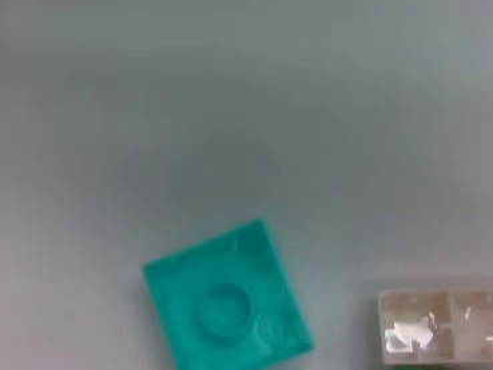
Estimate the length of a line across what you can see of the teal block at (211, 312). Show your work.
Actual span ≈ 3.1 cm
Edge pixels: (164, 332), (287, 283)
Span in pixels = √((287 − 164)² + (332 − 283)²) = 132 px
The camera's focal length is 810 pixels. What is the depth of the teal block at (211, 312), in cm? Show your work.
Depth = focal length × actual span / span in pixels = 810 × 3.1 / 132 = 19.0 cm
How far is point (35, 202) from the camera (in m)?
0.21
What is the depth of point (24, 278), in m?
0.21
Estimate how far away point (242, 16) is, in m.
0.21
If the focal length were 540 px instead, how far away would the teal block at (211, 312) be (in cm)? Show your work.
Depth = focal length × actual span / span in pixels = 540 × 3.1 / 132 = 12.7 cm
